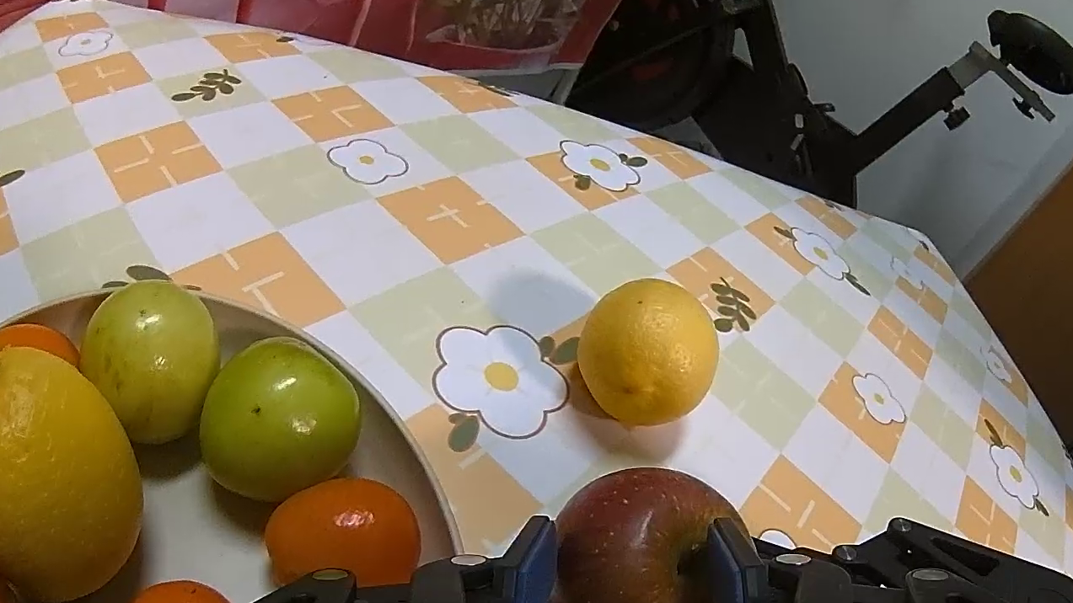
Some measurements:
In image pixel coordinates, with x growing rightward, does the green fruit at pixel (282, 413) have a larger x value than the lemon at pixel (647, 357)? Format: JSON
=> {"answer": "no"}
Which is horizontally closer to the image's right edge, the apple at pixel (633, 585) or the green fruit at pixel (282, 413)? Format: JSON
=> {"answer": "the apple"}
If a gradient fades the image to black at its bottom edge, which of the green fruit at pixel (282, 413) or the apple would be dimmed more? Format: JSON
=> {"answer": "the apple"}
